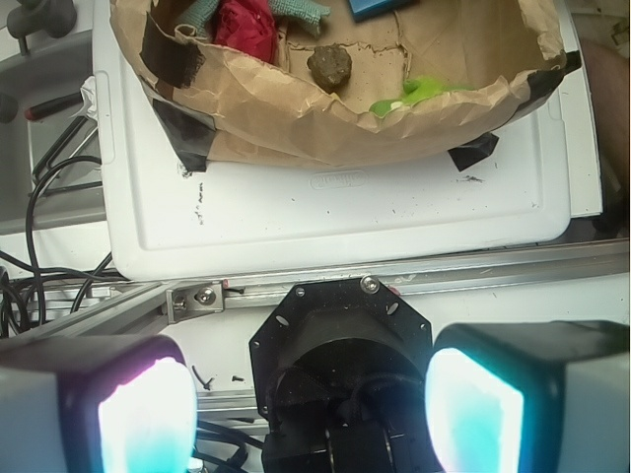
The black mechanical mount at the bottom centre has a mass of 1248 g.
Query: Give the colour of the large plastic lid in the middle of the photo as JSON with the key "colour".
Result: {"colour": "white"}
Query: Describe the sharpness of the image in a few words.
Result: Slightly soft, but mostly clear.
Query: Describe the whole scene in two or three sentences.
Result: An open brown paper bag, held down with black tape, sits on a white plastic lid and contains several small items, including a dark brown lump and something bright green. Below it are metal rails and a black mechanical mount, with two glowing gripper fingers at the bottom corners. Black cables and a grey bin are on the left.
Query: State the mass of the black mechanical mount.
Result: The black mechanical mount has a mass of 1248 g.
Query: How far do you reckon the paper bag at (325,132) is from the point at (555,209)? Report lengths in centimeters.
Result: 24.6 cm
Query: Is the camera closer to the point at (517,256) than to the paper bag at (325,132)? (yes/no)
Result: No
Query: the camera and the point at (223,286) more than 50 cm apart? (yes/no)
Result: No
